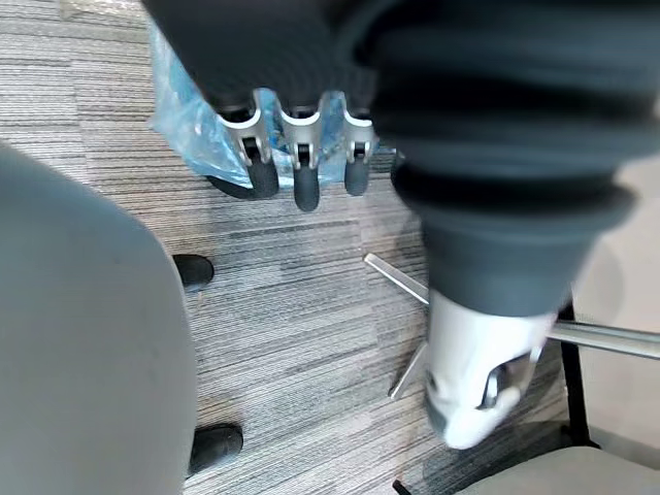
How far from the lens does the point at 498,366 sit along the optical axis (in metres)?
0.062

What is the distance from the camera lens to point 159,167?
523 millimetres

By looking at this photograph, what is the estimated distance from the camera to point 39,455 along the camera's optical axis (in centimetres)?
7.3

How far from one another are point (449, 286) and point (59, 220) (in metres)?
0.111

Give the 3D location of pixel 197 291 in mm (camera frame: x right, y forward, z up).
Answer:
(-247, 541, -61)

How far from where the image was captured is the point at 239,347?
0.566m

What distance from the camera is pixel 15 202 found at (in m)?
0.083

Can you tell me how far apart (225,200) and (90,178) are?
19.9cm

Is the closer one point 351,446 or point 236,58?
point 236,58

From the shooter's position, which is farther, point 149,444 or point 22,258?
point 149,444

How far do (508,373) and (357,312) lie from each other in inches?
24.17

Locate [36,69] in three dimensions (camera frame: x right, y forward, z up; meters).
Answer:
(-0.456, 0.458, 0.280)

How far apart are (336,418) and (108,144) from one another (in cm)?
64.2

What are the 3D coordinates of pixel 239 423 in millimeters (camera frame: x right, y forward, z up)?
(-180, 561, -302)

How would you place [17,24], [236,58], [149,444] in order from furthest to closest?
[17,24] > [149,444] > [236,58]

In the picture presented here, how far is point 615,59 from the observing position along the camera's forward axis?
0.041m

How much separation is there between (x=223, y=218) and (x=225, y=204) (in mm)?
25

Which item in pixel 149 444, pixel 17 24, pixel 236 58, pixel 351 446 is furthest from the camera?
pixel 351 446

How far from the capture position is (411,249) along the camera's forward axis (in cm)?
73.4

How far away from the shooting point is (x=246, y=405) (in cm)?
56.7

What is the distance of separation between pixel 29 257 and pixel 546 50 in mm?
120

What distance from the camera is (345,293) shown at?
0.660 metres
